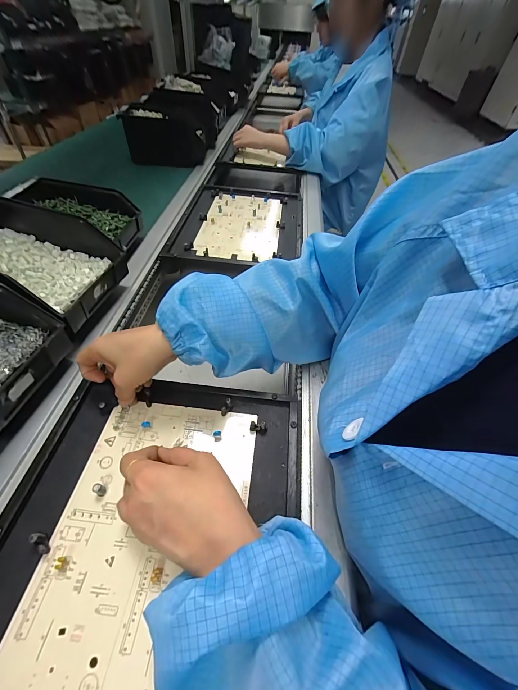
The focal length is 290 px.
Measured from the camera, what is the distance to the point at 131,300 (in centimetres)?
47.2

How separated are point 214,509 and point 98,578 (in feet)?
0.445

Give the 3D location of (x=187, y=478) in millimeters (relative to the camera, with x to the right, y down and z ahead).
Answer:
(-56, 104, 225)

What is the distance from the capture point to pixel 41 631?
224 millimetres

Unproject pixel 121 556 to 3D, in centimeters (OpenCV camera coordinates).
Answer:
(-12.3, 18.9, 25.9)

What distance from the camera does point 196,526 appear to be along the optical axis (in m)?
0.204

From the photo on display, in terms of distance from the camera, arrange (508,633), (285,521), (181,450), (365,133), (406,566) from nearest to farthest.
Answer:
(508,633) < (406,566) < (285,521) < (181,450) < (365,133)

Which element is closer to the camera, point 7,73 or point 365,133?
point 365,133

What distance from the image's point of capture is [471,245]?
183 millimetres

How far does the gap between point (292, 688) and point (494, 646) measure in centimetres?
10.0

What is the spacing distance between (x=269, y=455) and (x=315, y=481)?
0.056 m

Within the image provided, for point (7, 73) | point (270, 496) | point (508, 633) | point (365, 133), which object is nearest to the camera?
point (508, 633)

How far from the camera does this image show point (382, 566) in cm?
18.5

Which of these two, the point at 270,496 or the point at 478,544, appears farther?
the point at 270,496

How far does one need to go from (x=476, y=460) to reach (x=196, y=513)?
0.584 ft

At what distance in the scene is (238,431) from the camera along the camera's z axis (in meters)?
0.341

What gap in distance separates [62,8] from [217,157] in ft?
6.321

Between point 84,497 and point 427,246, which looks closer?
point 427,246

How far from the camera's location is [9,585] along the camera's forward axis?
23.8 centimetres

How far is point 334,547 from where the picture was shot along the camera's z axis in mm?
269

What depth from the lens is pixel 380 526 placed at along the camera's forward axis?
0.185 meters

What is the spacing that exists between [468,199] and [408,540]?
23.2 cm

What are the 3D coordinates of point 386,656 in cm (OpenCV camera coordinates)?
(7.5, 18.3, 17.1)
